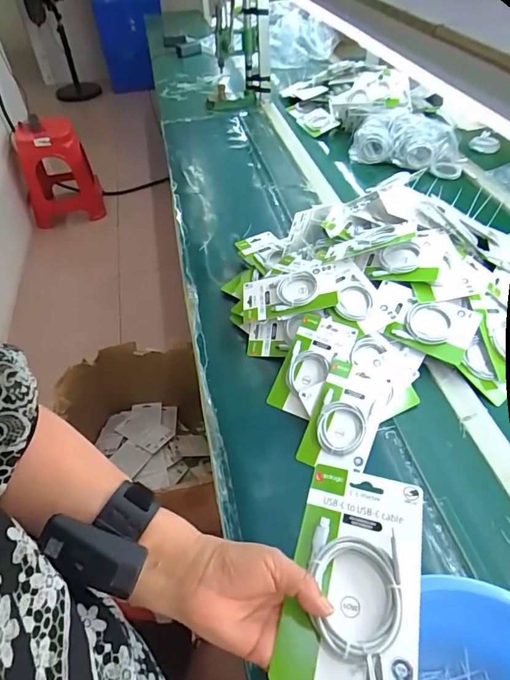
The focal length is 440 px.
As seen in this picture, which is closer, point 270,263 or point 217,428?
point 217,428

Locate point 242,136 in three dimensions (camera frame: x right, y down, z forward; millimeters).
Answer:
(-47, -763, 1648)

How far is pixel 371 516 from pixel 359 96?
165.2 cm

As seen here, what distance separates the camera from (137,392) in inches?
58.78

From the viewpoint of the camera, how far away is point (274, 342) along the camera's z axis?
84.3 centimetres

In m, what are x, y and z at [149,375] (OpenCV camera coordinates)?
(-0.346, 0.117, 1.435)

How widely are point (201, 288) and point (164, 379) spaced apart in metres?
0.559

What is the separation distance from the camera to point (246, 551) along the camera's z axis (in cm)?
34.0

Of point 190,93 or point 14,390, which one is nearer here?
point 14,390

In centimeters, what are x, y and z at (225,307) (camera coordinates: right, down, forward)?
(-6.4, -7.0, 95.9)

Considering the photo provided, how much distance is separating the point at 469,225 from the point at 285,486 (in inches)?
29.94

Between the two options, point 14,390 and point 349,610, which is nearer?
point 14,390

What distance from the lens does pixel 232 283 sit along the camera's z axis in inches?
39.10

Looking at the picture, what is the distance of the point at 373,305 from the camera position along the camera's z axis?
0.813m

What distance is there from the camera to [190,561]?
0.332m

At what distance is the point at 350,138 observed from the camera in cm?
163.1

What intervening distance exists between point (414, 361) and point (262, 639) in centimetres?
56.9

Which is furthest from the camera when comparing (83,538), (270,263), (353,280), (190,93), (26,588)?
(190,93)

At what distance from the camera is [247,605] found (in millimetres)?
333

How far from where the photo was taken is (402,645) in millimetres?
322

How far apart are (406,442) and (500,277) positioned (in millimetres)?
407

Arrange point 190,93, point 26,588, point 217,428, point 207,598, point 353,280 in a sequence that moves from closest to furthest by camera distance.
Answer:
1. point 26,588
2. point 207,598
3. point 217,428
4. point 353,280
5. point 190,93

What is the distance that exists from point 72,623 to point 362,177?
5.002ft
